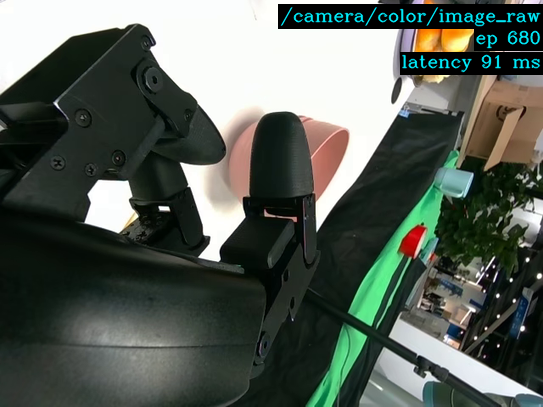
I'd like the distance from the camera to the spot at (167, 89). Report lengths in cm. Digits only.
8.8

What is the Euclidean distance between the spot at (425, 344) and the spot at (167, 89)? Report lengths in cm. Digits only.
216.0

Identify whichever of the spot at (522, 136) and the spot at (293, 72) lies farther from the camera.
spot at (522, 136)

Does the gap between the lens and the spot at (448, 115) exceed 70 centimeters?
yes

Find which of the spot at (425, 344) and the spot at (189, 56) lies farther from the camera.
spot at (425, 344)

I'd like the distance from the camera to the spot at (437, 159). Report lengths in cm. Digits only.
99.2

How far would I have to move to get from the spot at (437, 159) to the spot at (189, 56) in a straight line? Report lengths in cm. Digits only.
90.9

